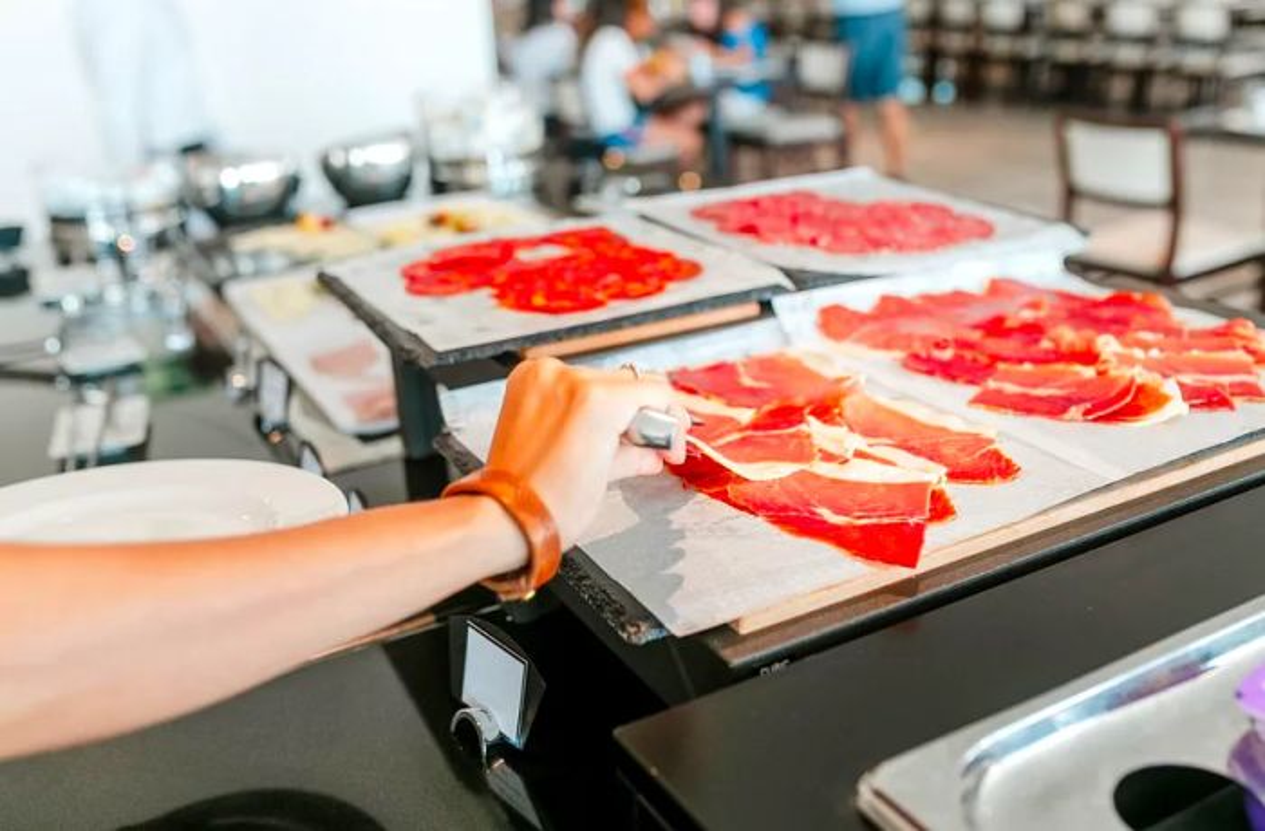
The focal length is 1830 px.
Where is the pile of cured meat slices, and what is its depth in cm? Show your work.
Position in the image: (828, 454)
Opposite edges: (673, 382), (1016, 476)
Size in the image = √((1016 - 673)² + (476 - 382)²) = 356 px
Real size ≈ 23.3 cm
Depth = focal length · real size / size in the image = 1830 · 23.3 / 356 = 119.8 cm
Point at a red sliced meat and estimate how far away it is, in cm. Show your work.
Position in the image: (552, 271)
Opposite edges: (400, 271), (700, 268)
Size in the image = √((700 - 400)² + (271 - 268)²) = 300 px
Real size ≈ 24.3 cm
Depth = focal length · real size / size in the image = 1830 · 24.3 / 300 = 148.2 cm
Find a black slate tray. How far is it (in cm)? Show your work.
Position in the image: (492, 349)
Opposite edges: (373, 331), (785, 291)
Size in the image = √((785 - 373)² + (331 - 291)²) = 414 px
Real size ≈ 30.0 cm
Depth = focal length · real size / size in the image = 1830 · 30.0 / 414 = 132.6 cm
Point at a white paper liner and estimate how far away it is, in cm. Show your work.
Position in the image: (734, 542)
Opposite edges: (452, 429), (1103, 483)
Size in the image = √((1103 - 452)² + (483 - 429)²) = 653 px
Real size ≈ 39.4 cm
Depth = focal length · real size / size in the image = 1830 · 39.4 / 653 = 110.4 cm
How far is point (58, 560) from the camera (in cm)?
87.1
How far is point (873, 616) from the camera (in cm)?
103.0
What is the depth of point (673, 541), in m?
1.110
